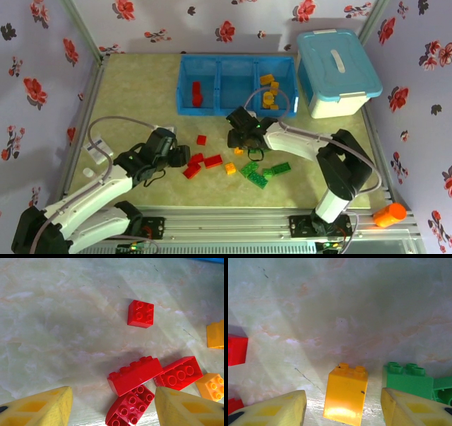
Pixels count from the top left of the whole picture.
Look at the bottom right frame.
- Ignoring left-right and up-down, how far ahead of the fingers along the tool axis is the upright orange brick at (x=345, y=396) in mm?
- approx. 11 millimetres
- Is the upright orange brick at (x=345, y=396) left or right of the gripper, and by how much in mm?
- 2 millimetres right
- So is the green brick at (x=406, y=380) left of the fingers, or right of them?
- right
- Please tell me the depth of the green brick at (x=406, y=380) as seen from the camera. (Unit: mm)
- approx. 99 millimetres
